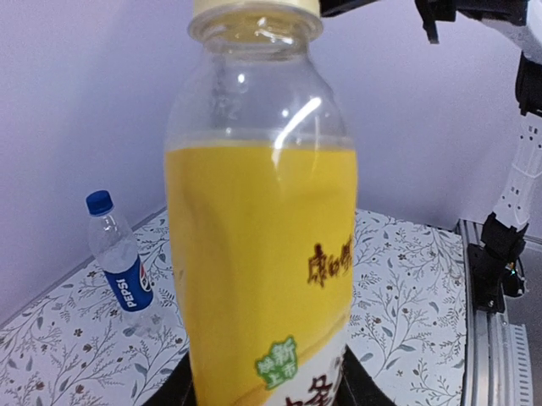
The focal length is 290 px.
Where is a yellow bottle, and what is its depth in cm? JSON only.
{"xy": [262, 254], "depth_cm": 4.3}
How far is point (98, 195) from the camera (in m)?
0.293
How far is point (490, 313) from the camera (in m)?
0.384
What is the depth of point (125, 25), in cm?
49.4
